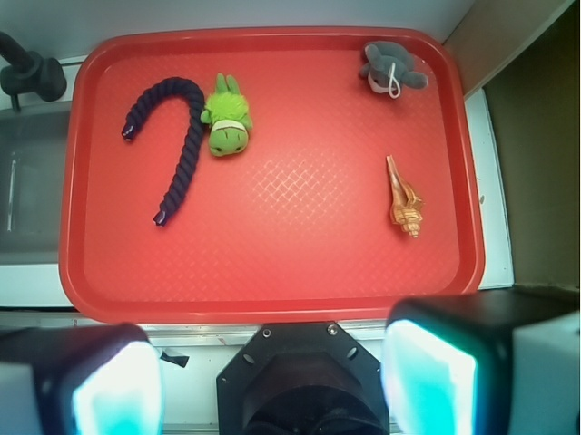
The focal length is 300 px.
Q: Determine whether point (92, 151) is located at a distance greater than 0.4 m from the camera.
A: no
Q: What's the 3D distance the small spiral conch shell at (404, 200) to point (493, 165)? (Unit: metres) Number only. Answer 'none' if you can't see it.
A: 0.122
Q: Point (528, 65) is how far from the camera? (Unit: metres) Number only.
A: 0.260
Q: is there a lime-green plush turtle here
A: yes
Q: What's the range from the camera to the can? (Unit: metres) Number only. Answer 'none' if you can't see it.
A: none
